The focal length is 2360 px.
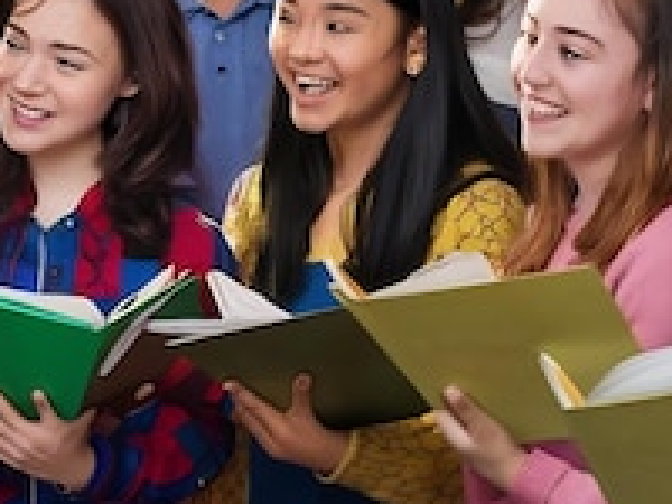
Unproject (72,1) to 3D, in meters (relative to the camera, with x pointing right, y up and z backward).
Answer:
(-0.29, 0.27, -2.57)

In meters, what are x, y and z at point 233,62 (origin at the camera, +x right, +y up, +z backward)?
(-0.16, 0.29, -3.62)

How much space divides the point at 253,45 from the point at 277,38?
40.3 inches

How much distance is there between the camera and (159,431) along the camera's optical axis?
2.50 meters

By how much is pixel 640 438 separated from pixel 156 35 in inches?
35.8

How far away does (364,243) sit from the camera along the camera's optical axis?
2.52 meters

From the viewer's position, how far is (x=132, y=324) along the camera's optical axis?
214 centimetres

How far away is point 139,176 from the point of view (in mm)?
2551

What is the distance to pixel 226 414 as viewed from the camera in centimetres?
255

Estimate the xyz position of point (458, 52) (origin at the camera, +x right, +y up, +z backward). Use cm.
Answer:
(13, 22, -260)

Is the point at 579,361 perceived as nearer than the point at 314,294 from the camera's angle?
Yes

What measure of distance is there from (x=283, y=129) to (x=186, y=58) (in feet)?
0.45

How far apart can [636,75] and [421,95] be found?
0.27 meters

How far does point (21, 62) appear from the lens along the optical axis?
2562 millimetres

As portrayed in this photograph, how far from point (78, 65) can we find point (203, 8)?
1.14m

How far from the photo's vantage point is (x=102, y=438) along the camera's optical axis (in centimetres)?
242

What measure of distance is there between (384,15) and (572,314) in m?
0.66

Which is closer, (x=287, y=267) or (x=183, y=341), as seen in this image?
(x=183, y=341)

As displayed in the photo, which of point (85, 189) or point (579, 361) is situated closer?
point (579, 361)

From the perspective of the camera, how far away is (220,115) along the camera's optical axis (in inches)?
142

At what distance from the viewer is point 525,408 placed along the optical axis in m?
2.16
